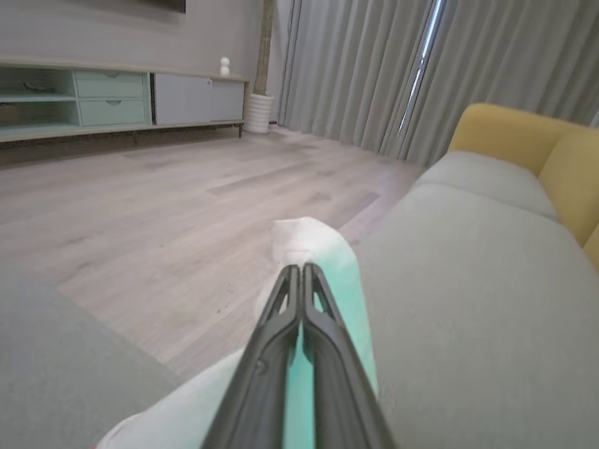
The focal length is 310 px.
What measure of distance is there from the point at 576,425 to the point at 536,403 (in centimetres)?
4.6

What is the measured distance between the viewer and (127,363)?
0.29 meters

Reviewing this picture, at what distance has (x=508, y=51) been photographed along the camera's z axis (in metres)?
2.60

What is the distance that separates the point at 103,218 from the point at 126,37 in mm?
1504

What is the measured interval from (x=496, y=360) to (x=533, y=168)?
6.905ft

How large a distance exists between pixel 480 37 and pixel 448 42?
25.5 cm

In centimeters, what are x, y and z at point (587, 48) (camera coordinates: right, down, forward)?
(220.6, -135.6, 235.7)

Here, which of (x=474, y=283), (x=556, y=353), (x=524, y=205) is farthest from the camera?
(x=524, y=205)

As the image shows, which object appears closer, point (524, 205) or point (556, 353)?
point (556, 353)

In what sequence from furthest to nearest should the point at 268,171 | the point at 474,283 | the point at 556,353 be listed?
the point at 268,171, the point at 474,283, the point at 556,353

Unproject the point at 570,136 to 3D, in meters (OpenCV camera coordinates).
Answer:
(1.523, -0.494, 1.729)

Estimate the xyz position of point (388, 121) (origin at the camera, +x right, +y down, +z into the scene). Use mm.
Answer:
(908, -1044, 3236)

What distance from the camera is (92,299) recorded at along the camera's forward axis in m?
0.84

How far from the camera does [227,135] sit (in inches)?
114.30

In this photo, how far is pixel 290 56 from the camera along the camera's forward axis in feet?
11.59

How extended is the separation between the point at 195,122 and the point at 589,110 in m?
3.09

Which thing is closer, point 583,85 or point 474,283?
point 474,283

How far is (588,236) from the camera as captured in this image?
3.384 feet

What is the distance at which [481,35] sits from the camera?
104.96 inches

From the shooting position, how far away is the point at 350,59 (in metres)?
3.24

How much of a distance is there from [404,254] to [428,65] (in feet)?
9.62

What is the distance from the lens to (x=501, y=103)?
271.4 centimetres

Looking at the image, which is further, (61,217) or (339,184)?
(339,184)
